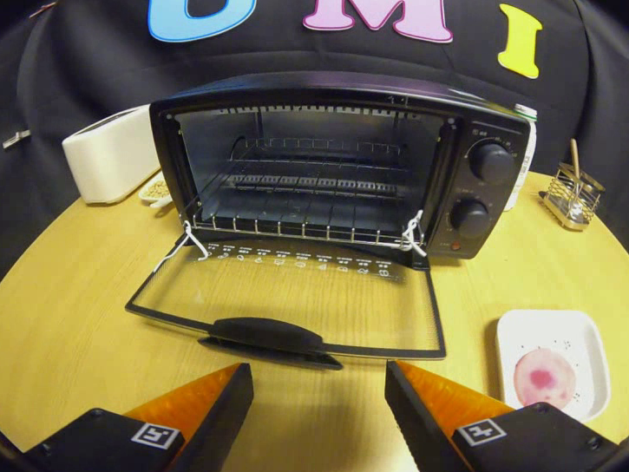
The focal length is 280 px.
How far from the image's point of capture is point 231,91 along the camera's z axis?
187mm

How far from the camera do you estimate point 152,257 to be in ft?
1.02

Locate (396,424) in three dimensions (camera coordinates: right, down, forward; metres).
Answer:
(0.060, 0.160, 0.160)

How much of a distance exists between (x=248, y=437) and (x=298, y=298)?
155 millimetres

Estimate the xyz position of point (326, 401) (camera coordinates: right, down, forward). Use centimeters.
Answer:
(0.8, 14.4, 18.3)

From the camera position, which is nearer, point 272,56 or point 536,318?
point 536,318

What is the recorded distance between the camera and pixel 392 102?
0.18 meters

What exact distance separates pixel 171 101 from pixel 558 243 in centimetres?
52.7

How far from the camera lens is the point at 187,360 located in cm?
21.0

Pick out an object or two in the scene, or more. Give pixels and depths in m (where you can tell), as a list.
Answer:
- small wire holder (571, 198)
- wire rack (306, 189)
- square white plate (553, 337): 0.197 m
- flat round pinkish slice (544, 377): 0.160 m
- upright wooden stick (575, 156)
- black metal toaster oven (332, 163)

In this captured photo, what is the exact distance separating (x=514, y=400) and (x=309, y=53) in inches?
29.28

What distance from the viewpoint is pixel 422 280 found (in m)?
0.28

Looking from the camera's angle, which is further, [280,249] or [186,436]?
[280,249]

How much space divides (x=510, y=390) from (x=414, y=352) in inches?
3.94

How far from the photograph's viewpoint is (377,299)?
262 mm

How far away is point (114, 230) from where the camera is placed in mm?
364

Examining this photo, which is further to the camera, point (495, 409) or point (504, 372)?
point (504, 372)

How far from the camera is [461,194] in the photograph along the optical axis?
229 millimetres
